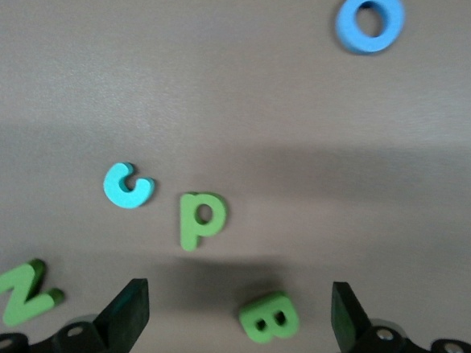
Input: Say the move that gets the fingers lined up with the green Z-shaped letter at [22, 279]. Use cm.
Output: Left by 12.4 cm and up by 0.4 cm.
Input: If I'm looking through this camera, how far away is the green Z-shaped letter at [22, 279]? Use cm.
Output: 17.4 cm.
